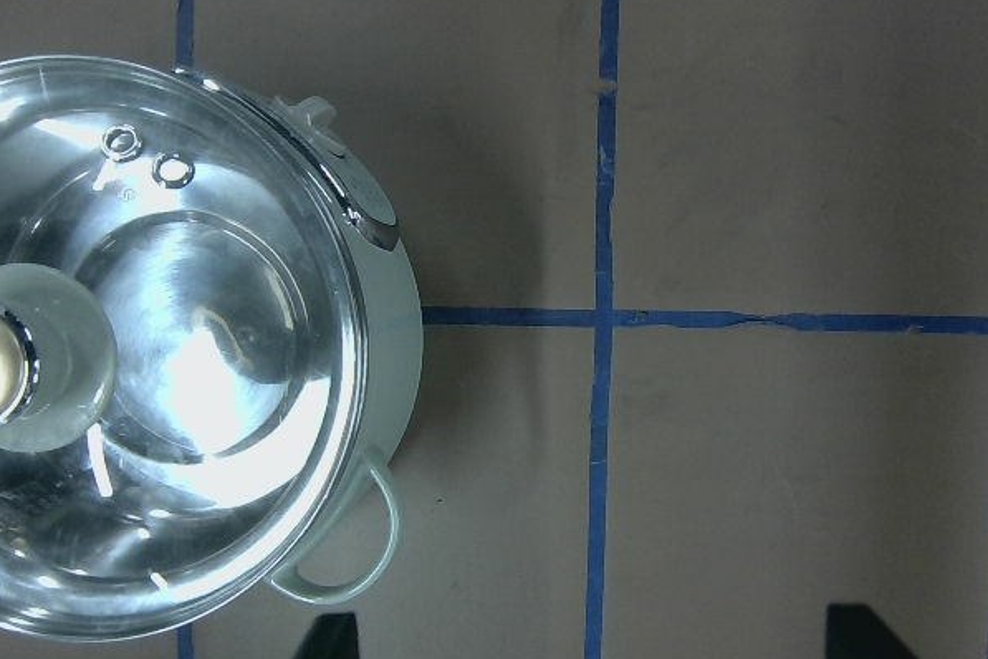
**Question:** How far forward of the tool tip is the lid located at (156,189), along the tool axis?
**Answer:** ~0.21 m

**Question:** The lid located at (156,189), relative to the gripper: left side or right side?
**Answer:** left

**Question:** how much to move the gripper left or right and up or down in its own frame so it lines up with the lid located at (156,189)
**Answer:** left: 0.18 m and up: 0.11 m

